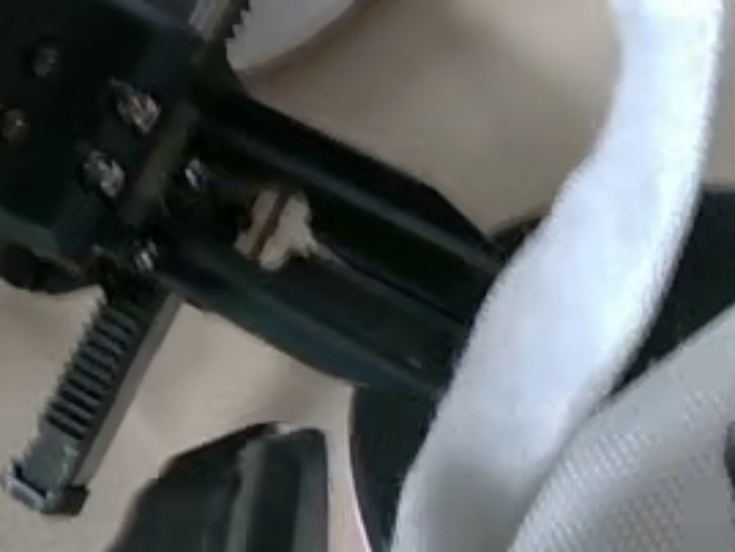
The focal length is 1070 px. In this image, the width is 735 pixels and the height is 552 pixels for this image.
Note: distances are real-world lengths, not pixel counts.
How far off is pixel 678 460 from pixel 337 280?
0.06 meters

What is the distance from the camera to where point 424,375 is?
0.14 meters

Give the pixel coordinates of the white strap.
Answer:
(575, 293)

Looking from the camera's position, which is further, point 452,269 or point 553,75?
point 553,75

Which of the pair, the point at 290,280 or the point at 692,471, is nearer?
the point at 692,471

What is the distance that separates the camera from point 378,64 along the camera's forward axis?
0.778 ft

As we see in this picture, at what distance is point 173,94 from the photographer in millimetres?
147

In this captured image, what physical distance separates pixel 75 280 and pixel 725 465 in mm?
112

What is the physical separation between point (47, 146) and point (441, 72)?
0.340 ft

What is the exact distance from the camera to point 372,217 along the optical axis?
152 millimetres

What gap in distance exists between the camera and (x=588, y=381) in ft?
0.34

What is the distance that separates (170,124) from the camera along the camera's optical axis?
15.0 cm

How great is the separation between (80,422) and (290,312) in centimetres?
4.8

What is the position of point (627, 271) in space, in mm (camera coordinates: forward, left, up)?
(110, -27, 0)

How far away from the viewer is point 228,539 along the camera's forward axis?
7.3 centimetres

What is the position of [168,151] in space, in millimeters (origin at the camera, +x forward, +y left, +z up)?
(152, 27, 17)

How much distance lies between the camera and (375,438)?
0.17 meters

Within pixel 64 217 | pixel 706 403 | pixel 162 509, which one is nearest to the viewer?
pixel 162 509
